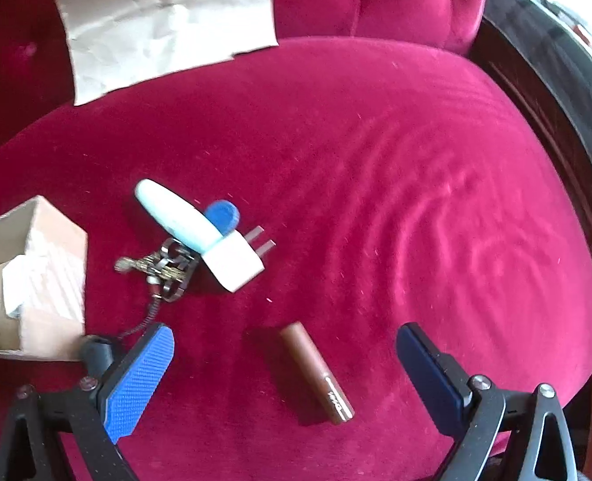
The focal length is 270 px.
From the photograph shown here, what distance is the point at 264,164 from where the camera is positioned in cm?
22.1

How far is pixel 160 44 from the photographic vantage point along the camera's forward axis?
26.6 centimetres

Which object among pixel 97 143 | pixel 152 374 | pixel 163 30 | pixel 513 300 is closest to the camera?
pixel 152 374

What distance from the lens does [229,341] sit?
0.561ft

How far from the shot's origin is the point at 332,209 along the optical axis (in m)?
0.208

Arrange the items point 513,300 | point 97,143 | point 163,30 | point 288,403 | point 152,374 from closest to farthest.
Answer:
point 152,374 < point 288,403 < point 513,300 < point 97,143 < point 163,30

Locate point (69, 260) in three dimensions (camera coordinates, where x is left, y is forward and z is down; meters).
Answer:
(0.182, 0.161, 0.015)

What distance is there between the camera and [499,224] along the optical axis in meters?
0.218

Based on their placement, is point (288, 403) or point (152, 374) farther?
point (288, 403)

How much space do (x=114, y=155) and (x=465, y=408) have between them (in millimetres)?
322

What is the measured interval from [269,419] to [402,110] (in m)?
0.309

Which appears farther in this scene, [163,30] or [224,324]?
[163,30]

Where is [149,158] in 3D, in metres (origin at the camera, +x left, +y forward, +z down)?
(0.139, 0.222, -0.079)

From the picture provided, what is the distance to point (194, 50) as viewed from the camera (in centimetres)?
27.9

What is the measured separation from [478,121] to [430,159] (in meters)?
0.132

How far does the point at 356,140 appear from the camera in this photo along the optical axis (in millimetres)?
234

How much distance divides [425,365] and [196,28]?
0.423 metres

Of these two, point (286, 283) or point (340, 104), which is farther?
point (340, 104)

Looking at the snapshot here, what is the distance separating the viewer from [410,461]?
0.138 m

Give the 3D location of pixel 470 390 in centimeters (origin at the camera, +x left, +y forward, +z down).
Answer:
(-5.4, 6.1, 4.6)

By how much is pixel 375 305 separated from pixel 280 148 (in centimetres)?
15.1

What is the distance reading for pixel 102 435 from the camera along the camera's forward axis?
4.0 cm

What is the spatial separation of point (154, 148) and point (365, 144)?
0.200 meters
